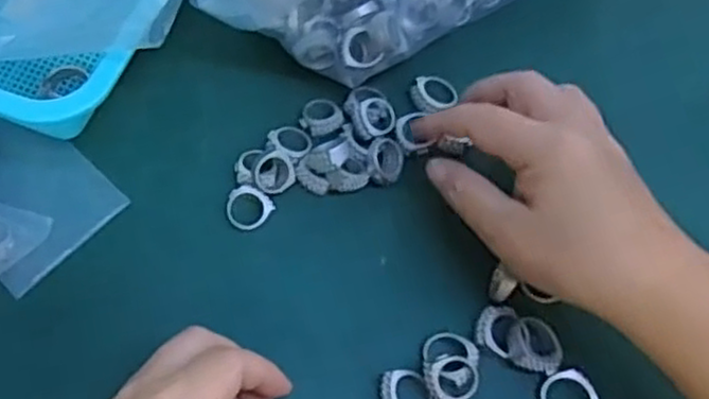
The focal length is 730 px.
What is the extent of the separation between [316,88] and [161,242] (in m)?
0.129

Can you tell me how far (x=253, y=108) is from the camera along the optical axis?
0.421 metres

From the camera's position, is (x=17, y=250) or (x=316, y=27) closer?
(x=17, y=250)

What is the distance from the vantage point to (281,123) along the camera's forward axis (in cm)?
42.0

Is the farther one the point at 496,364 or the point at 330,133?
the point at 330,133

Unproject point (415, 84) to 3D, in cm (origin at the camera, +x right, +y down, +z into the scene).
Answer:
(3.2, -6.8, 44.8)

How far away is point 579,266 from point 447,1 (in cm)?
17.4

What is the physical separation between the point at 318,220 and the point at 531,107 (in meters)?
0.117

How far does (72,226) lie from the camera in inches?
14.70

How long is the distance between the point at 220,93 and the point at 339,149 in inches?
3.09

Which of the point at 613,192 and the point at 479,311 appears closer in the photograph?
the point at 613,192

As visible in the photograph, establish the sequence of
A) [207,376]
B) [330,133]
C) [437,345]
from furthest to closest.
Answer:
[330,133], [437,345], [207,376]

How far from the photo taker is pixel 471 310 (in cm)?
39.7

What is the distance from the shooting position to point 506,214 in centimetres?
35.9

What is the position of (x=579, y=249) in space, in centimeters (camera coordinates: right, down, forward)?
(8.9, 2.0, 34.6)

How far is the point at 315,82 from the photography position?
1.424 feet

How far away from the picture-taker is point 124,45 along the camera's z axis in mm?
345

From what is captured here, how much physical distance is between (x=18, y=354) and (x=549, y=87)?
29.0cm

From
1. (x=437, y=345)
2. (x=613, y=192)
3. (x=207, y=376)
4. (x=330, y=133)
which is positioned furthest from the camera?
(x=330, y=133)

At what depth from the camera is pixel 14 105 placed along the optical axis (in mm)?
329

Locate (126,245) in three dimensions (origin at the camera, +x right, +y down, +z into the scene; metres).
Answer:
(-0.121, 0.025, 0.377)

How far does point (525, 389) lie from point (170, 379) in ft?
0.570

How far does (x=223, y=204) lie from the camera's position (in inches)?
15.49
